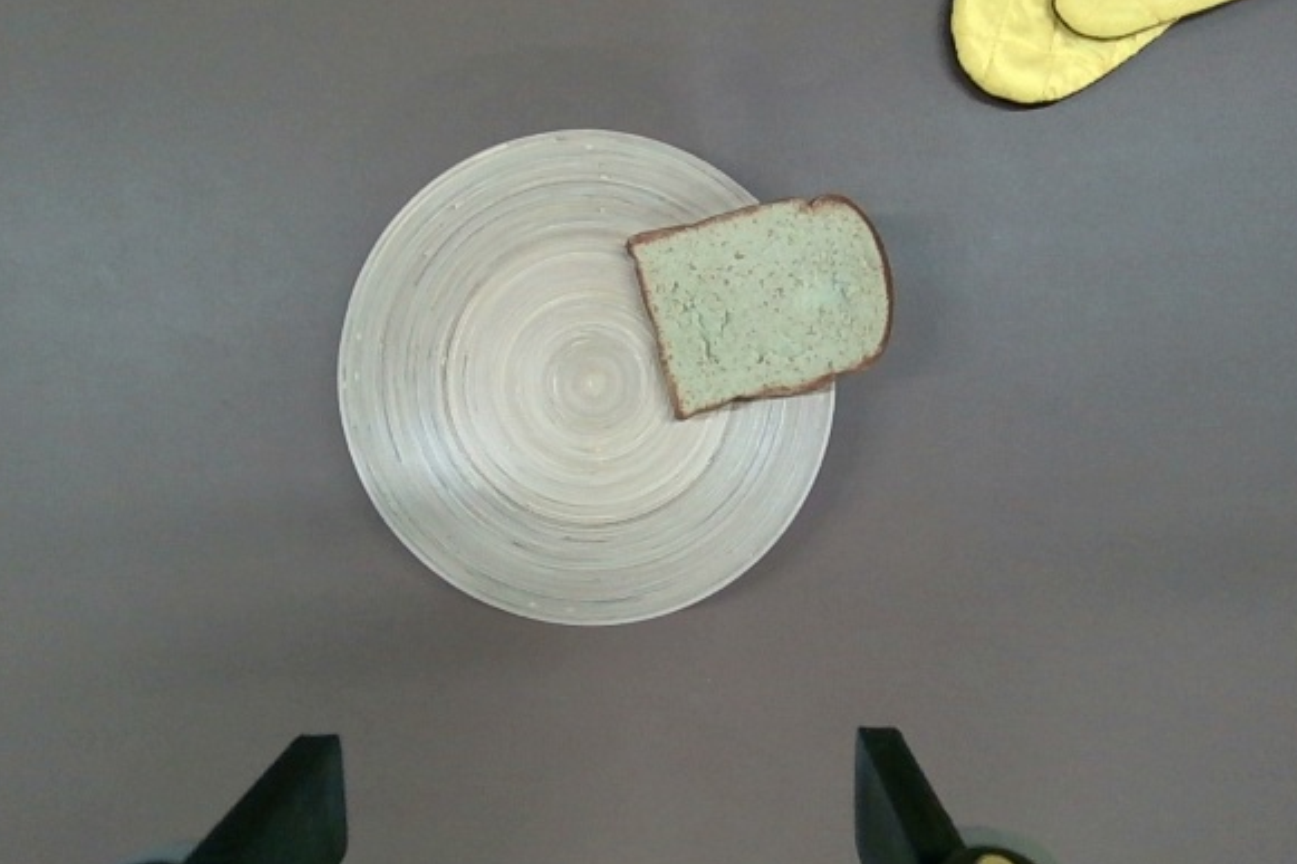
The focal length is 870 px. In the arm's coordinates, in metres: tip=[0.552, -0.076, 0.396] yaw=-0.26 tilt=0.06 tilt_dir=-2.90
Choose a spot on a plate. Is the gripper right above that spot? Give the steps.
Plate: pixel (521, 449)
Going straight down, the gripper lands at: (674, 447)
Offset right in the image: about -0.098 m
Offset up in the image: about -0.001 m
Image right, in the arm's axes = (cos(yaw), sin(yaw)) = (cos(-0.26), sin(-0.26)) = (0.966, -0.257)
Image up, in the arm's axes = (-sin(yaw), cos(yaw)) = (0.257, 0.966)
Move = offset right * image right + offset up * image up = -0.098 * (0.966, -0.257) + (-0.001) * (0.257, 0.966) = (-0.095, 0.024) m
Target = tip + move = (0.552, -0.076) + (-0.095, 0.024) = (0.457, -0.052) m
Distance to move = sqrt((-0.095)^2 + 0.024^2) = 0.098 m
Lined up (within 0.02 m)? 0.098 >= 0.02, so no
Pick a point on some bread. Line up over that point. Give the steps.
Bread: pixel (769, 300)
Going straight down, the gripper lands at: (674, 447)
Offset right in the image: about 0.058 m
Offset up in the image: about 0.091 m
Image right, in the arm's axes = (cos(yaw), sin(yaw)) = (cos(-0.26), sin(-0.26)) = (0.966, -0.257)
Image up, in the arm's axes = (-sin(yaw), cos(yaw)) = (0.257, 0.966)
Move = offset right * image right + offset up * image up = 0.058 * (0.966, -0.257) + 0.091 * (0.257, 0.966) = (0.079, 0.073) m
Target = tip + move = (0.552, -0.076) + (0.079, 0.073) = (0.631, -0.003) m
Distance to move = sqrt(0.079^2 + 0.073^2) = 0.108 m
Lined up to begin with (within 0.02 m)? 0.108 >= 0.02, so no
